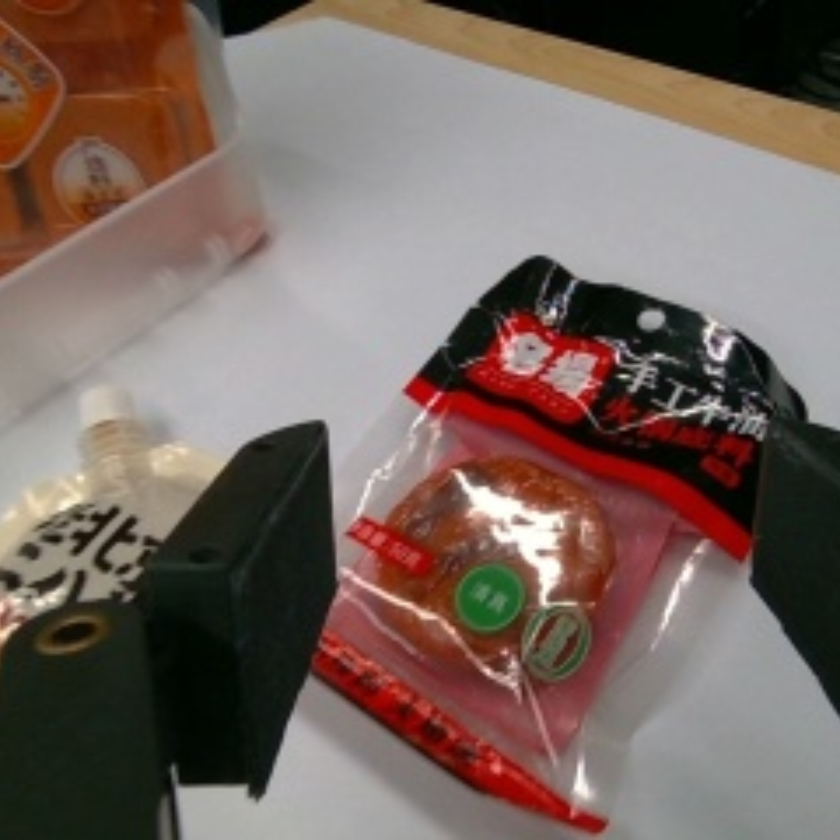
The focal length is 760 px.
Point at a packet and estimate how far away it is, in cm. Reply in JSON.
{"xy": [551, 481], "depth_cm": 20.5}
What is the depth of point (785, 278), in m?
0.270
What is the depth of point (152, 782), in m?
0.050
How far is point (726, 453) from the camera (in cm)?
20.8
